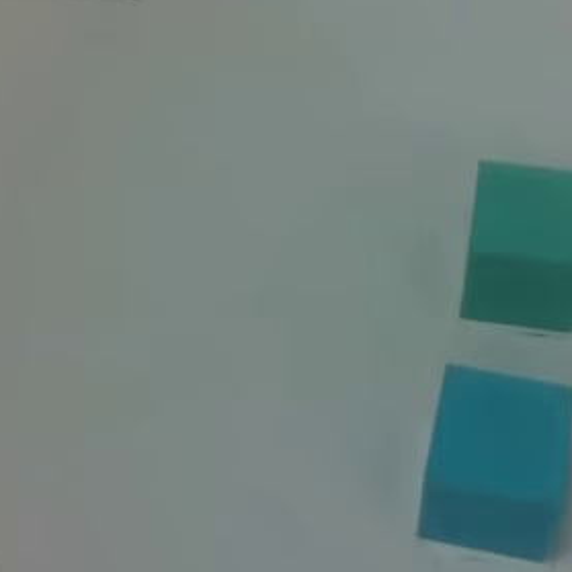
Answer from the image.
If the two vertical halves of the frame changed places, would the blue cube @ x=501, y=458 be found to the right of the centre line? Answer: no
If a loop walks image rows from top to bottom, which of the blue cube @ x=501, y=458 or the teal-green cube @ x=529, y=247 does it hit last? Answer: the blue cube
